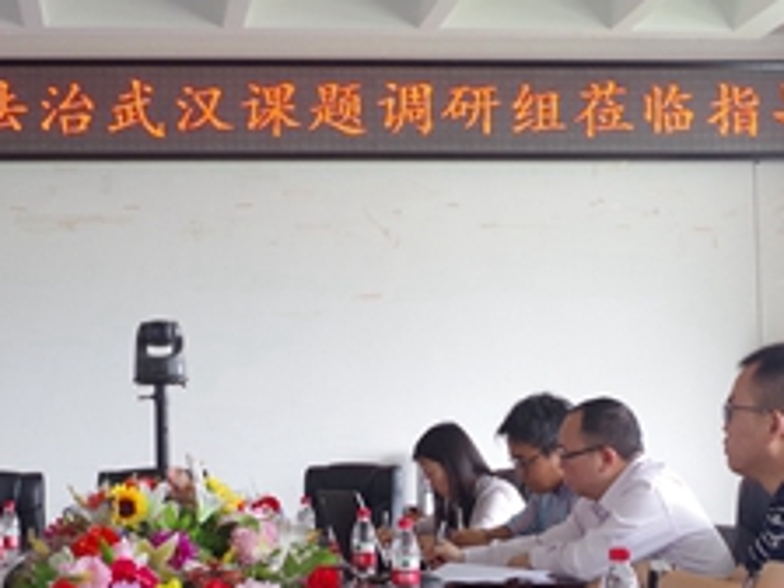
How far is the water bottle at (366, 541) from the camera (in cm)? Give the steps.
Opposite edges: (365, 505), (363, 578)
True size ≈ 18.4 cm
Size in the image = √((365 - 363)² + (578 - 505)²) = 73 px
Focal length ≈ 1750 px
Distance = focal length × true size / size in the image = 1750 × 18.4 / 73 = 441.1 cm
